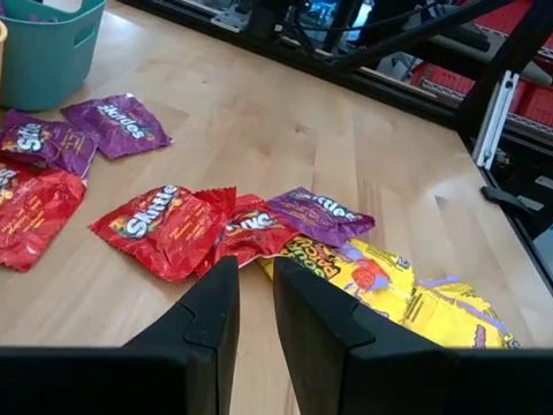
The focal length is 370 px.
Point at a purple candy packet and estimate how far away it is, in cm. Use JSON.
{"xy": [324, 219], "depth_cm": 28.6}
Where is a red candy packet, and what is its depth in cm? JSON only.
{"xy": [6, 203], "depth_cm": 22.0}
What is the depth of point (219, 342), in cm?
6.2
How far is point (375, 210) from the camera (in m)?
0.35
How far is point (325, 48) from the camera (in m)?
0.62
